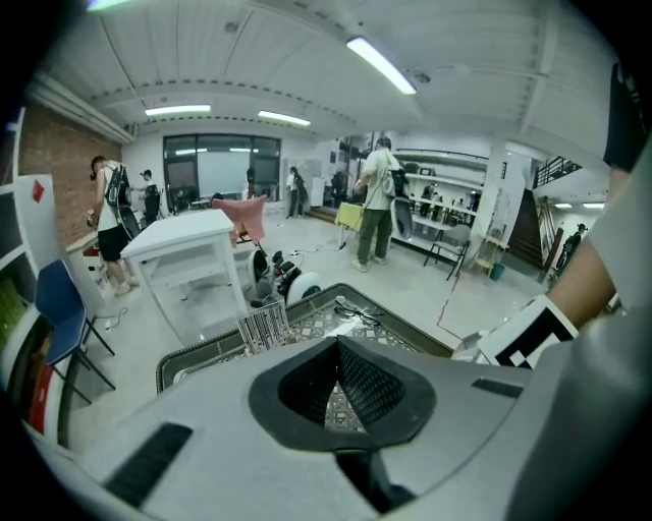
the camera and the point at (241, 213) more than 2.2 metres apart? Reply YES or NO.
NO
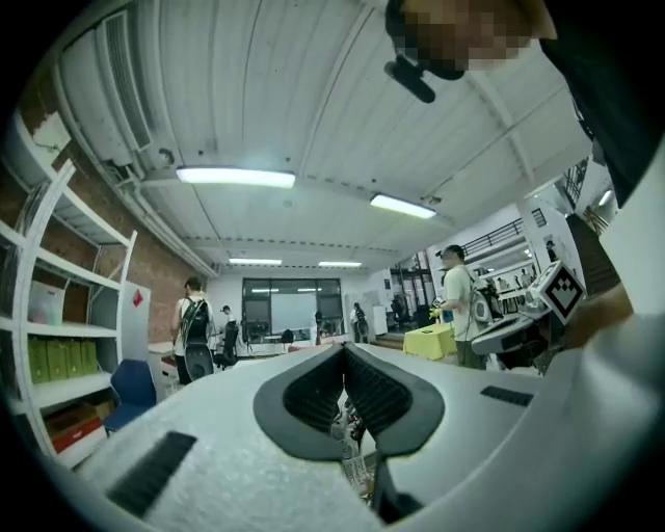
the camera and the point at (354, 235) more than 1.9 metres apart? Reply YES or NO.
YES
